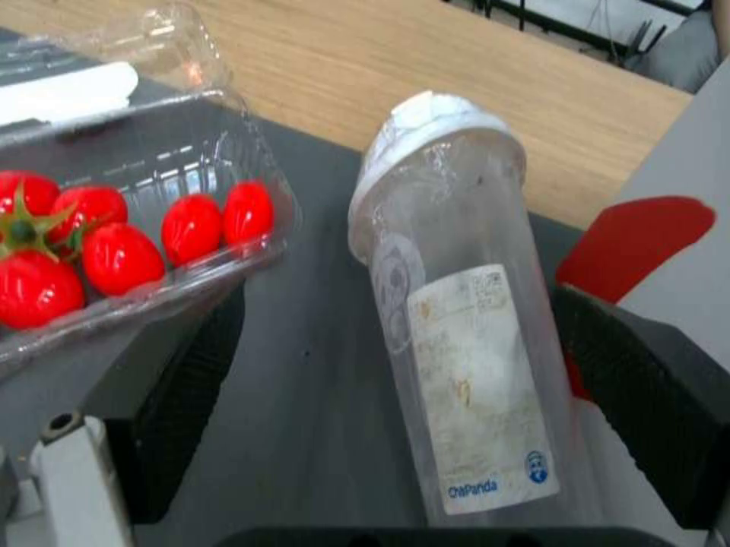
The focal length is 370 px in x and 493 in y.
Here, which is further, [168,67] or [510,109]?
[510,109]

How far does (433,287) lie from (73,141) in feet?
0.744

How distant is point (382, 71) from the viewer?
13.06 inches

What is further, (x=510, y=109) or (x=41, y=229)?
(x=510, y=109)

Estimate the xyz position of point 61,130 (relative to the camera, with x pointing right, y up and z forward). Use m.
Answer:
(-0.181, 0.065, 0.218)

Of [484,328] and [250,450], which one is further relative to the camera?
[250,450]

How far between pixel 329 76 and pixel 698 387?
0.975 ft

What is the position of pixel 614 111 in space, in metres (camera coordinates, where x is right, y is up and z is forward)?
(0.258, 0.128, 0.379)

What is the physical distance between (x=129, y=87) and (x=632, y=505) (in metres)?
0.324

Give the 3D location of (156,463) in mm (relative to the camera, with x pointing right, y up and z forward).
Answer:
(-43, -29, 75)

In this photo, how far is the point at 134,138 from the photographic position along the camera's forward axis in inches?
9.18

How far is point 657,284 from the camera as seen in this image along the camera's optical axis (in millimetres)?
143

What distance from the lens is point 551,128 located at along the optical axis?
341 mm

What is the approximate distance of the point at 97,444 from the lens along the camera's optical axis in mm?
65

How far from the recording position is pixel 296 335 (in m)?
0.193

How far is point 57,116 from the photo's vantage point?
0.738 feet

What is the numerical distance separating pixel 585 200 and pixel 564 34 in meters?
2.549

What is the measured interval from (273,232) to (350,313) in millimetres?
53

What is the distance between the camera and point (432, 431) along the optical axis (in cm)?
13.2

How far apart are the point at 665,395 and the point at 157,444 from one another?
105mm

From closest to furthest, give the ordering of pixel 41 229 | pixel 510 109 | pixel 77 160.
pixel 41 229 → pixel 77 160 → pixel 510 109

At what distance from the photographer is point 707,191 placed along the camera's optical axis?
0.134 m

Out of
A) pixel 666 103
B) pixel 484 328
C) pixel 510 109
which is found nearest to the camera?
pixel 484 328
